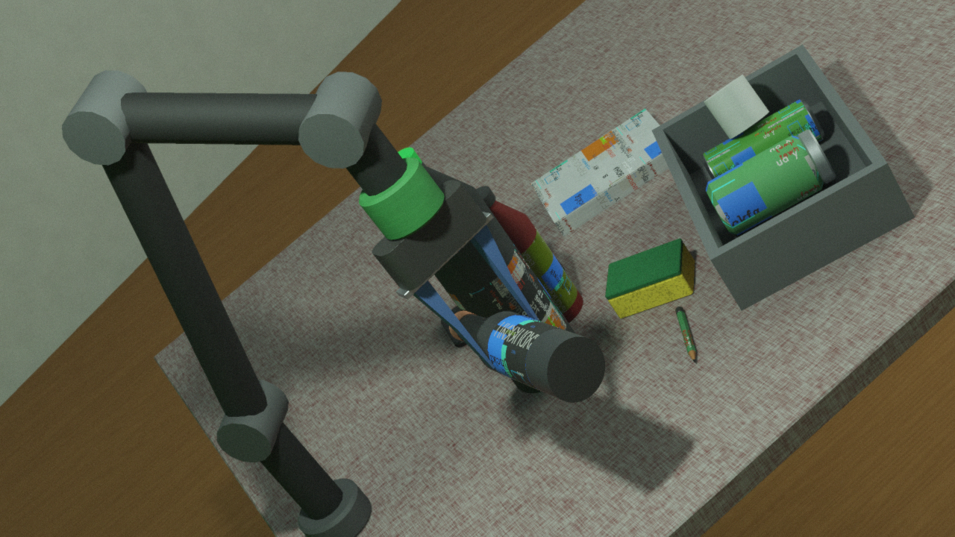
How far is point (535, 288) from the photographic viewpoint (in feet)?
5.512

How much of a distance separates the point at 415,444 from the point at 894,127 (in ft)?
2.104

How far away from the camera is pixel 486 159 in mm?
2195

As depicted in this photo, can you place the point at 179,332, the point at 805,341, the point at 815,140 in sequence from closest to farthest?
the point at 805,341, the point at 815,140, the point at 179,332

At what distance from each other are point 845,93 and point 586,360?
62.1 cm

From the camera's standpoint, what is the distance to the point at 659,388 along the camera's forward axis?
162.0 centimetres

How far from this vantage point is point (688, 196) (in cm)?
171.5

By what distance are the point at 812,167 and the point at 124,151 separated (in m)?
0.732

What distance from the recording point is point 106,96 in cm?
139.0

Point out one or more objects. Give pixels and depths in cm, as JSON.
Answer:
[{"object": "jar", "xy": [770, 182], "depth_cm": 168.9}, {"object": "book", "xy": [601, 173], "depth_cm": 195.4}]

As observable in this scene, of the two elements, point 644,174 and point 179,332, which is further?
point 179,332

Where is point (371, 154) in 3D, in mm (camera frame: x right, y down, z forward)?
(-94, -100, 1383)

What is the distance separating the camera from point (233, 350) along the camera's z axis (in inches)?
61.98

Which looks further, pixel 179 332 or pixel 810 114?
pixel 179 332

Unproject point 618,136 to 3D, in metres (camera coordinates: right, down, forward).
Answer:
(0.180, -0.169, 2.000)

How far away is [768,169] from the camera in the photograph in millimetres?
1691

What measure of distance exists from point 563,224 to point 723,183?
27.6 centimetres

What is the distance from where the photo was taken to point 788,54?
182.3cm
